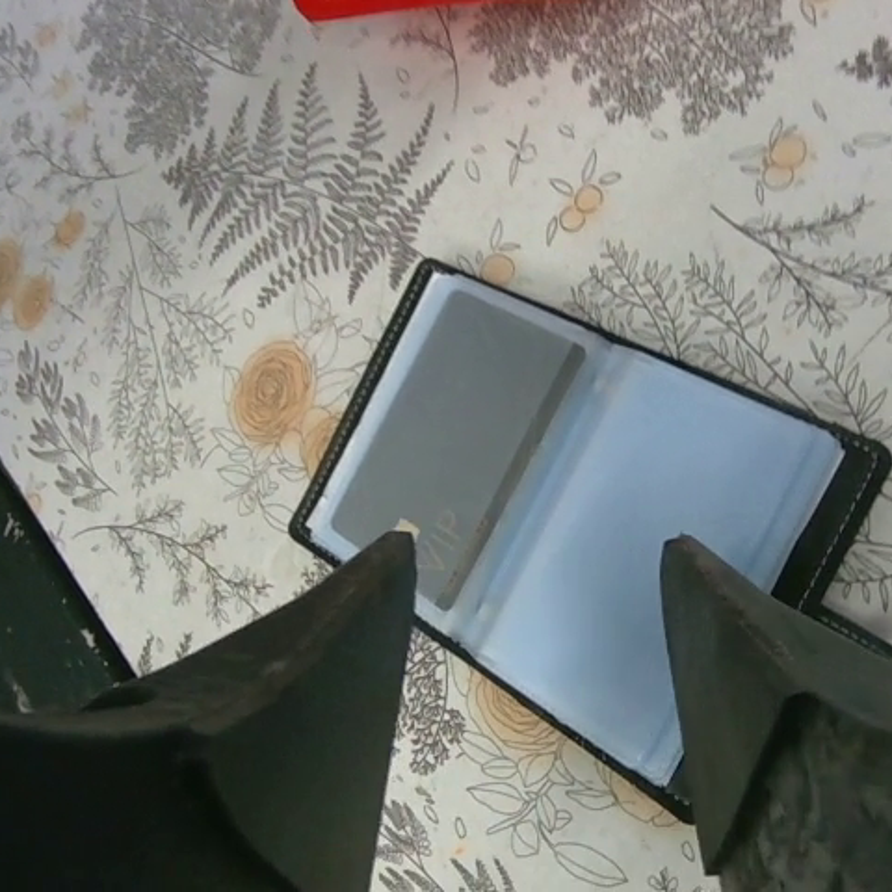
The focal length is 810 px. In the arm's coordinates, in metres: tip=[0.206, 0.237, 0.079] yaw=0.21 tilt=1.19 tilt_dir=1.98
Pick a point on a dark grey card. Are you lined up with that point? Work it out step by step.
Dark grey card: at (485, 380)
Where the gripper would land, going straight down: (667, 590)
Offset right in the image ≈ -0.049 m
Offset up in the image ≈ 0.065 m
Image right, in the arm's axes = (cos(yaw), sin(yaw)) = (cos(0.21), sin(0.21)) = (0.978, 0.208)
Image up, in the arm's axes = (-sin(yaw), cos(yaw)) = (-0.208, 0.978)
Move = offset right × image right + offset up × image up = -0.049 × (0.978, 0.208) + 0.065 × (-0.208, 0.978) = (-0.061, 0.053) m
Target = tip + move = (0.206, 0.237) + (-0.061, 0.053) = (0.145, 0.290) m
Distance to move = √((-0.061)² + 0.053²) = 0.081 m
Lined up (within 0.02 m)? 0.081 ≥ 0.02, so no
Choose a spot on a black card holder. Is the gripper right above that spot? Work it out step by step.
Black card holder: at (859, 478)
Where the gripper would land, going straight down: (667, 590)
Offset right in the image ≈ 0.051 m
Offset up in the image ≈ 0.024 m
Image right, in the arm's axes = (cos(yaw), sin(yaw)) = (cos(0.21), sin(0.21)) = (0.978, 0.208)
Image up, in the arm's axes = (-sin(yaw), cos(yaw)) = (-0.208, 0.978)
Move = offset right × image right + offset up × image up = 0.051 × (0.978, 0.208) + 0.024 × (-0.208, 0.978) = (0.045, 0.034) m
Target = tip + move = (0.206, 0.237) + (0.045, 0.034) = (0.251, 0.271) m
Distance to move = √(0.045² + 0.034²) = 0.056 m
Lined up (within 0.02 m)? 0.056 ≥ 0.02, so no
